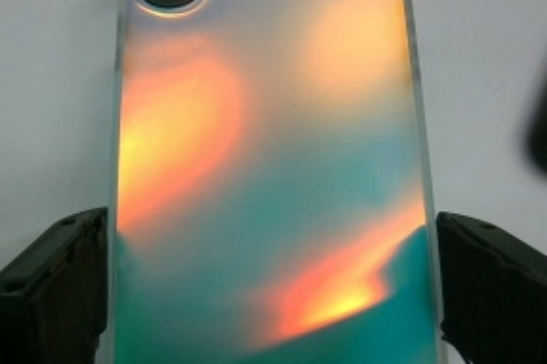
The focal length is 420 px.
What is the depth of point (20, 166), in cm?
12.8
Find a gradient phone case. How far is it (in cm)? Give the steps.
Pixel: (279, 347)
Edges: (117, 221), (427, 221)
Apparent span = 427 - 117 = 310 px
Actual span: about 6.2 cm
Depth = focal length * actual span / apparent span = 420 * 6.2 / 310 = 8.4 cm
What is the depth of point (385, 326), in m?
0.081
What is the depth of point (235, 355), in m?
0.080
